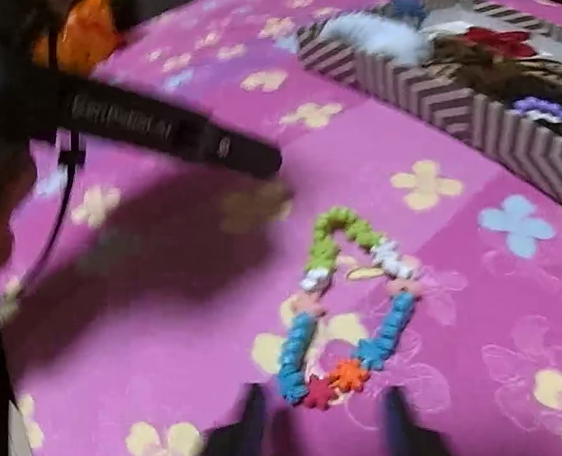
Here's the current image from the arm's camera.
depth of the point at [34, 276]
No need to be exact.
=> 22 cm
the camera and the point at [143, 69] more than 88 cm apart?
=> no
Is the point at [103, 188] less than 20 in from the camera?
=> yes
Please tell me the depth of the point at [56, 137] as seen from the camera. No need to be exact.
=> 10 cm
